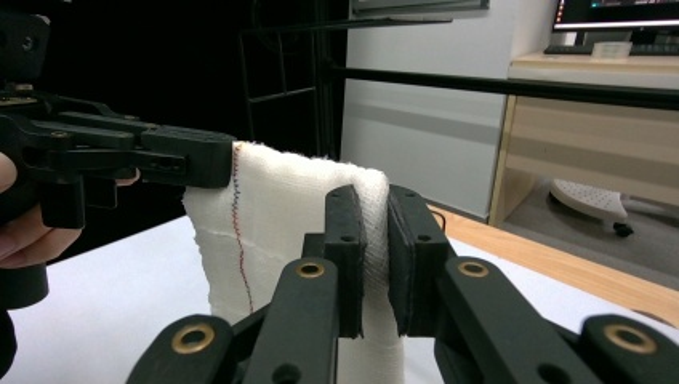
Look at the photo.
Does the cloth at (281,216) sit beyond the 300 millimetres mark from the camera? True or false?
False.
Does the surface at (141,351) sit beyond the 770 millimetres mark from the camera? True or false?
False.
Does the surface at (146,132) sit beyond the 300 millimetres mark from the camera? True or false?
False.
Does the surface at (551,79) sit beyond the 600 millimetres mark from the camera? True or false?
True.
